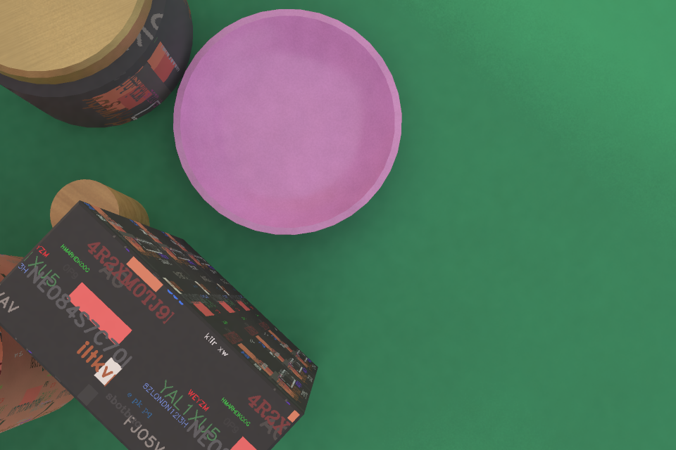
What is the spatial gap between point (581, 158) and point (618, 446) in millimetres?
130

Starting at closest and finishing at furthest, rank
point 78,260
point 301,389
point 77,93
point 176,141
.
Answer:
point 78,260 < point 301,389 < point 77,93 < point 176,141

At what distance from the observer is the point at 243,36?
17.30 inches

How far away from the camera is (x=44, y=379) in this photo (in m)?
0.362

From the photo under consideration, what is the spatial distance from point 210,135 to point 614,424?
22.2 cm

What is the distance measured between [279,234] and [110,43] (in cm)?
12.6

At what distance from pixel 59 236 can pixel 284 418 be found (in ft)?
0.254

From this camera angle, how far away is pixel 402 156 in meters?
0.450

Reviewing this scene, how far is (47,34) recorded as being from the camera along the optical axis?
35.9 cm

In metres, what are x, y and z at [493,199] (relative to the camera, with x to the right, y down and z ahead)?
(0.070, -0.012, 0.449)

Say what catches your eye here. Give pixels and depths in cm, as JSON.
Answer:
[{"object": "box", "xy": [153, 337], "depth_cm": 26.4}]

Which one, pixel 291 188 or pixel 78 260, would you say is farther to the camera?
pixel 291 188

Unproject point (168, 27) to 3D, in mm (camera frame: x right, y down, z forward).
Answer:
(-67, -79, 393)

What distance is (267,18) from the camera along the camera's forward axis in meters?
0.436

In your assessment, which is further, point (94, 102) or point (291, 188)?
point (291, 188)

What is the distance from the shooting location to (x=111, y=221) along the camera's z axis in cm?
28.6

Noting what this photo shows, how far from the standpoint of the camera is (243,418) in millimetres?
262

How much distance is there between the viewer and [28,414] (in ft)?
1.222
